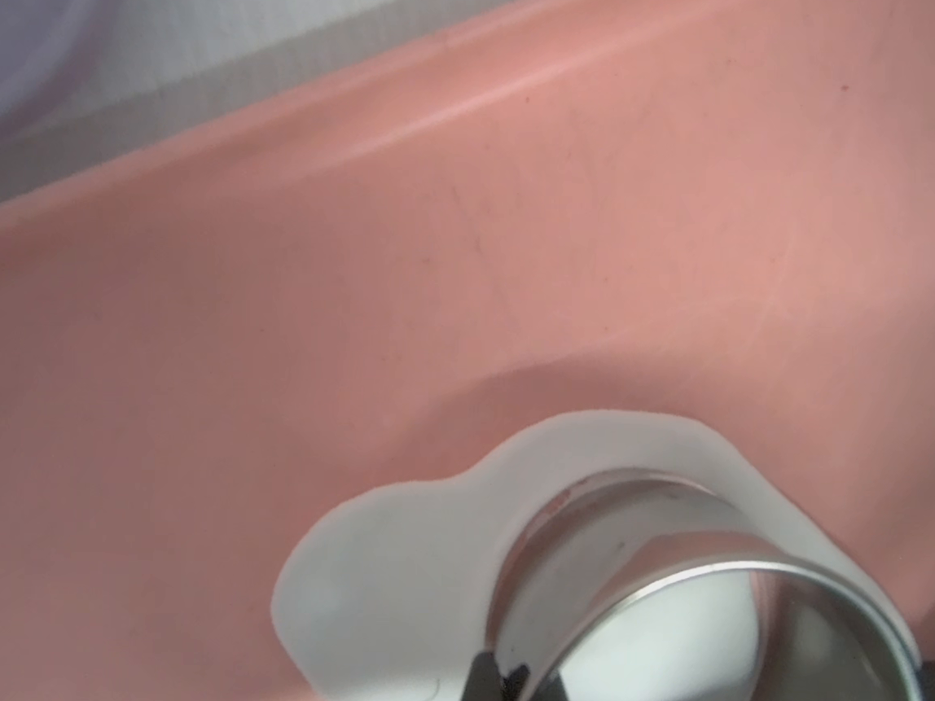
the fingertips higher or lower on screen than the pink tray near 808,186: Lower
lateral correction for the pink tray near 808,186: Right 0.071 m
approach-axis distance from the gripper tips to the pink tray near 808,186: 0.056 m
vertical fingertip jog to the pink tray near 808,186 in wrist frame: Up 0.063 m
